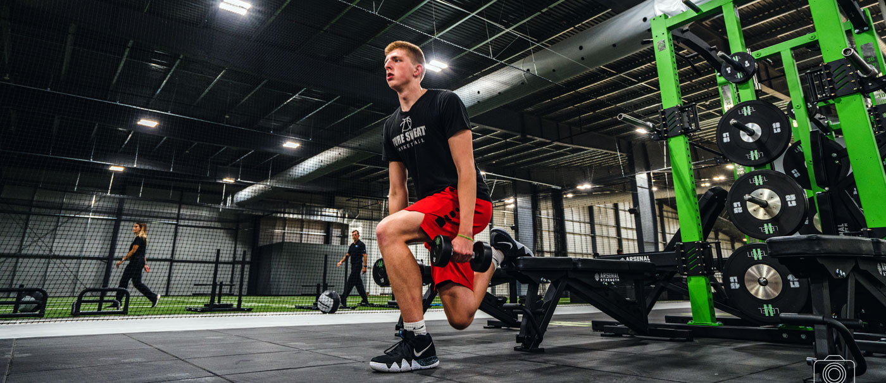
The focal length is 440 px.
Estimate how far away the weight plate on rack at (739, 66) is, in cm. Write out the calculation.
Edge pixels: (720, 67), (757, 67)
Physical span ≈ 24.4 cm
Span in pixels = 757 - 720 = 37 px
Depth = focal length · physical span / span in pixels = 440 · 24.4 / 37 = 290.2 cm
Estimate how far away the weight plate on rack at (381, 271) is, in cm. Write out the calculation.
Edge pixels: (377, 259), (385, 287)
Physical span ≈ 28.7 cm
Span in pixels = √((385 - 377)² + (287 - 259)²) = 29 px
Depth = focal length · physical span / span in pixels = 440 · 28.7 / 29 = 435.4 cm
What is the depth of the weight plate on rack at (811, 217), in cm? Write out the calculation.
Edge pixels: (807, 198), (807, 234)
Physical span ≈ 24.5 cm
Span in pixels = 234 - 198 = 36 px
Depth = focal length · physical span / span in pixels = 440 · 24.5 / 36 = 299.4 cm
